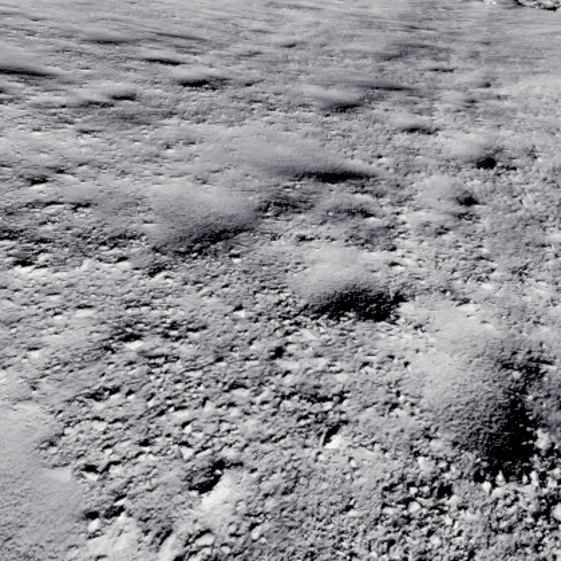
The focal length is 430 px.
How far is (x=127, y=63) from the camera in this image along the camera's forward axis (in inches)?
245

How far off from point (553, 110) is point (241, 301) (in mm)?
7771

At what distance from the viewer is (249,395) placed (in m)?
2.09

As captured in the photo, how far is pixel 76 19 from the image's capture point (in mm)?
7654

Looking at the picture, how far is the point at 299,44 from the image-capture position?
940cm

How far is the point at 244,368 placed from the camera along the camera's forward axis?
2.21 m

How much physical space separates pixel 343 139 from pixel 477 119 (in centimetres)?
284

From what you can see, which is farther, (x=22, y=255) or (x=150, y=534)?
(x=22, y=255)

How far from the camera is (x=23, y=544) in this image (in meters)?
1.47

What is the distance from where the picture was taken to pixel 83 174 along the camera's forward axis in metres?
3.47

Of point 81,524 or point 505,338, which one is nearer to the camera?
point 81,524

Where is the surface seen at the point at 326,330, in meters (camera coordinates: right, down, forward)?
(0.26, 0.28, 2.54)

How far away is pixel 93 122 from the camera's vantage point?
14.2 ft

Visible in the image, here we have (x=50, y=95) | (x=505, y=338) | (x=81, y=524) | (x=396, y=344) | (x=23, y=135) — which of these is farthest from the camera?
(x=50, y=95)

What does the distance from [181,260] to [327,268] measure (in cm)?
101

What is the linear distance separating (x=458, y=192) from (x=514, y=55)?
8.50 meters

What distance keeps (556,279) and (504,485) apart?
2077 mm

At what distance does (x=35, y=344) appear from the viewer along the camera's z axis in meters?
2.08

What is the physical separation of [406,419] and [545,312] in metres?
1.59

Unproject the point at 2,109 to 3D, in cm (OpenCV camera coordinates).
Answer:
(-280, -173, 413)

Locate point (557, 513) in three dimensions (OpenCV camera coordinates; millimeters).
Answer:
(1180, 989, 1924)

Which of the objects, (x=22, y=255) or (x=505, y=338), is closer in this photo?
(x=22, y=255)

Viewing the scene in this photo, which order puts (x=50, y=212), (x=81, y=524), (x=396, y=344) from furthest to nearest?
(x=50, y=212) → (x=396, y=344) → (x=81, y=524)
